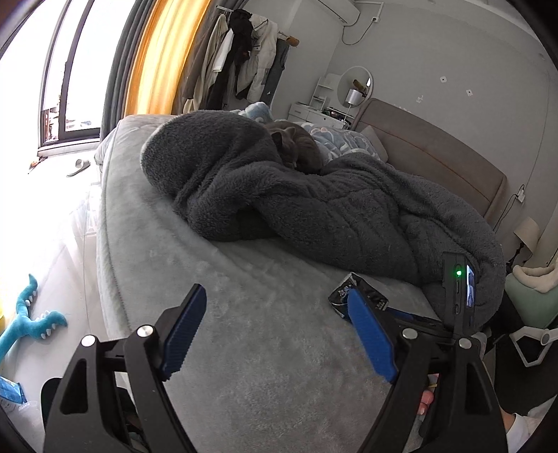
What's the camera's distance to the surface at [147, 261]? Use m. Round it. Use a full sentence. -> The surface at [147, 261] has a depth from the camera of 0.2 metres.
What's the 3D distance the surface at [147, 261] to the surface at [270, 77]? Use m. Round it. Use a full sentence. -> The direct distance between the surface at [147, 261] and the surface at [270, 77] works out to 2.0 metres.
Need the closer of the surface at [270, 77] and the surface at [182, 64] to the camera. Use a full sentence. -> Of the surface at [270, 77] and the surface at [182, 64], the shallower in depth is the surface at [182, 64].
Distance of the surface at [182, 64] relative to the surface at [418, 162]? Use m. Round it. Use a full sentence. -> The surface at [418, 162] and the surface at [182, 64] sit about 2.1 metres from each other.
